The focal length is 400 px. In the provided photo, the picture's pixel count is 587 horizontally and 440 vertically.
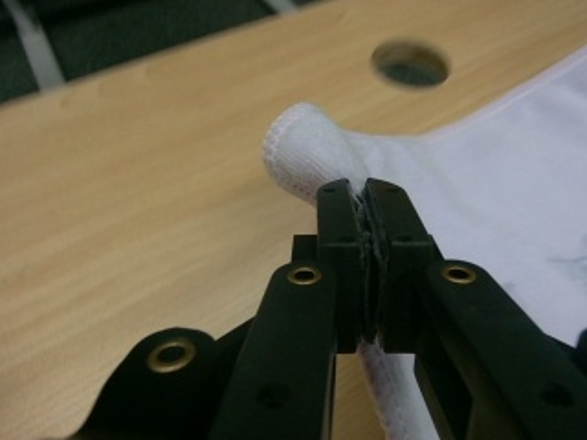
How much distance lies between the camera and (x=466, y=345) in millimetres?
58

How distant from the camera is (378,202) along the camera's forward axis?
0.321 ft

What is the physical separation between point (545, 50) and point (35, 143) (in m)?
0.313

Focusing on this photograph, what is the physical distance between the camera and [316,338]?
6.1cm

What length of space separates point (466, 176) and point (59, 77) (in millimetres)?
1229

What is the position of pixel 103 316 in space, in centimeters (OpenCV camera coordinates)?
(-7.3, 3.8, 16.2)

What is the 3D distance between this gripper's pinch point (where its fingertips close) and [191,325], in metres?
0.087

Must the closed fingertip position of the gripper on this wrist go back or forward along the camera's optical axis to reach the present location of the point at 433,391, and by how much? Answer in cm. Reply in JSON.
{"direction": "back", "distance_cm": 4.0}

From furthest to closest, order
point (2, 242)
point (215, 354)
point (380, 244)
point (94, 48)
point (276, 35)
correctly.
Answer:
point (94, 48) → point (276, 35) → point (2, 242) → point (380, 244) → point (215, 354)

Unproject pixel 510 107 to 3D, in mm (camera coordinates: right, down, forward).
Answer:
(128, -67, 223)

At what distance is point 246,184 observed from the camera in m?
0.196

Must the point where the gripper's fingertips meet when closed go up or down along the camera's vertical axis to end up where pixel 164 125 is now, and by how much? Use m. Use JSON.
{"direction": "up", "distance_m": 0.052}

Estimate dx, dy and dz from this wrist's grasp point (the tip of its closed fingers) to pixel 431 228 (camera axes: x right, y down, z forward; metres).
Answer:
(0.043, 0.002, 0.067)

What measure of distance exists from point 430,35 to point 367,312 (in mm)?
238

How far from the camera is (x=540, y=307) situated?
15.9 cm

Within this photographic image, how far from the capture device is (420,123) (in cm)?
21.8

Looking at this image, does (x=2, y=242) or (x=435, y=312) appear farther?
(x=2, y=242)

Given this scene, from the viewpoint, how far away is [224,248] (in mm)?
177

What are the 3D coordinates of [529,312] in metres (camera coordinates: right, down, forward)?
(0.098, 0.039, 0.157)

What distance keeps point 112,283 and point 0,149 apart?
3.94 inches

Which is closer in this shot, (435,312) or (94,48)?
(435,312)

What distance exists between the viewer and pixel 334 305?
0.069 metres

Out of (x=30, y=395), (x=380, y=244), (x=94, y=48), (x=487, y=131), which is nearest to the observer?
(x=380, y=244)

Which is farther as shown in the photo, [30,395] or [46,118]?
[46,118]

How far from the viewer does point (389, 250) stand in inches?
3.22

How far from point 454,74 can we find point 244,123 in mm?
135

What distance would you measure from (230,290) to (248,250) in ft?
0.065
